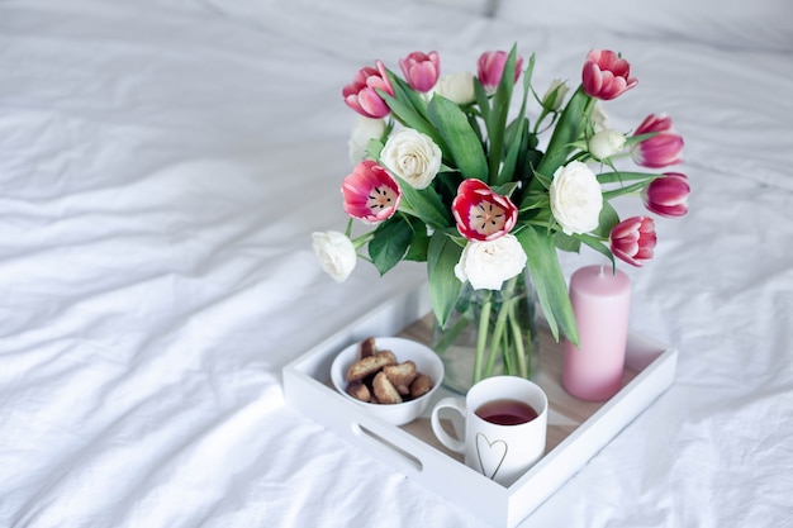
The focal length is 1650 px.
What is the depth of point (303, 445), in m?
1.69
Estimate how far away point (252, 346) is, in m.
1.83
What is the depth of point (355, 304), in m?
1.90
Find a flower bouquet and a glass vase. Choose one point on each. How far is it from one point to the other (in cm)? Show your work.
Flower bouquet: at (498, 188), depth ~ 159.0 cm
Glass vase: at (489, 334), depth ~ 171.7 cm
Offset across the image ~ 14.7 cm
Depth offset = 171.7 - 159.0 = 12.7 cm
Straight-line distance = sqrt(offset across the image**2 + depth offset**2) = sqrt(14.7**2 + 12.7**2) = 19.4 cm
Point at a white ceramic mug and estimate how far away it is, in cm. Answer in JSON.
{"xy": [499, 427], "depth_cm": 157.8}
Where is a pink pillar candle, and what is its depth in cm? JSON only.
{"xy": [597, 333], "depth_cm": 170.7}
